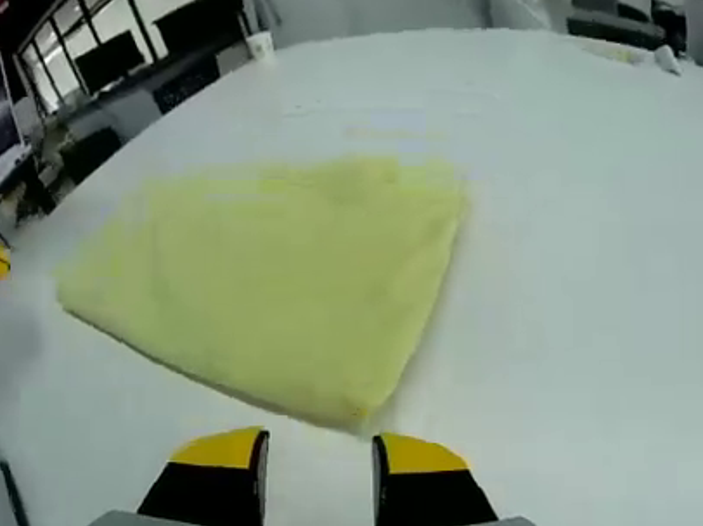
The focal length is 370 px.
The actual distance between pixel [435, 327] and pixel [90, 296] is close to 334 millimeters.
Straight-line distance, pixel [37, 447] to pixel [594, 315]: 422 millimeters.
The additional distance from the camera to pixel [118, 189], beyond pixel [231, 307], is 255 millimeters.
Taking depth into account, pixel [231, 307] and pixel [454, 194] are 202 millimeters apart.
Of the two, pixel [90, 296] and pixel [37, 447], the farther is pixel [90, 296].
